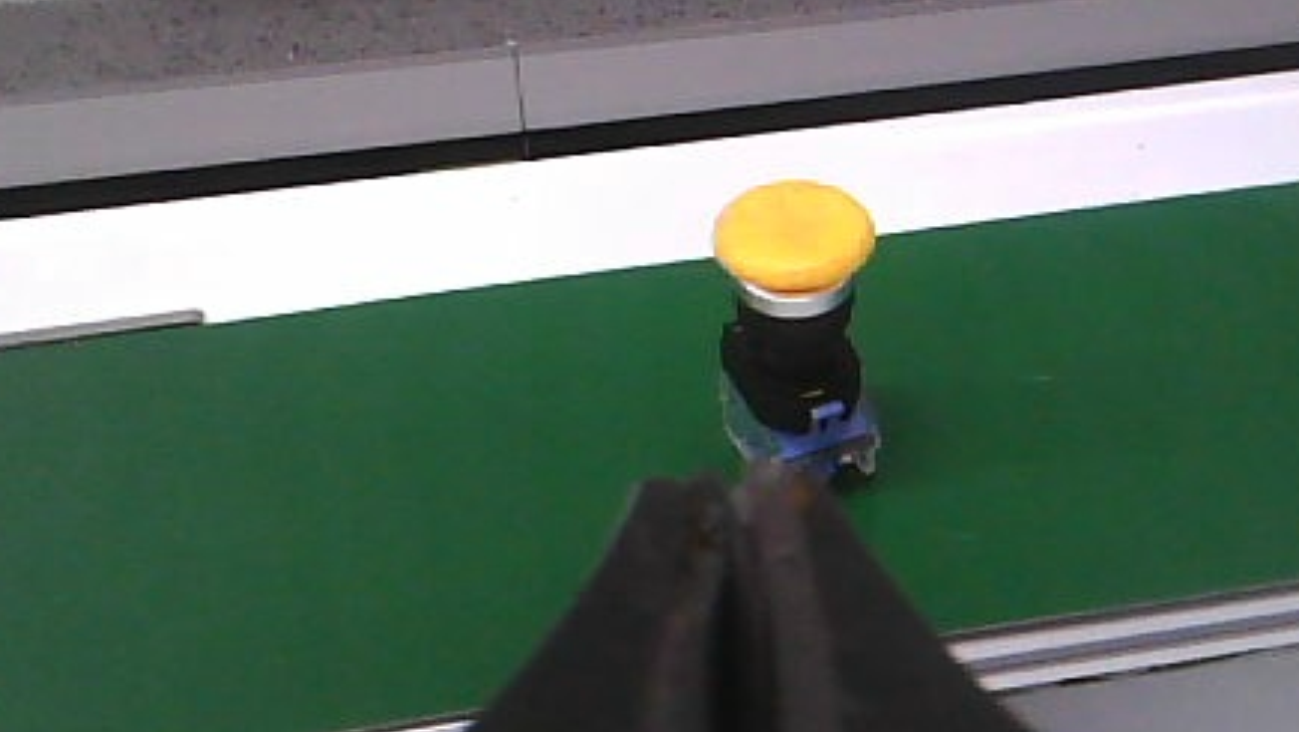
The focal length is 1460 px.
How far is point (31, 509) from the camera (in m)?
0.38
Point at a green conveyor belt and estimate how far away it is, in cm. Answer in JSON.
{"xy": [174, 545], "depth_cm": 36.7}
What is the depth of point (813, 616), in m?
0.09
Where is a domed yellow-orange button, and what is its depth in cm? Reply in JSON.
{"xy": [792, 237], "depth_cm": 32.2}
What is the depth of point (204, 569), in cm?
36.0
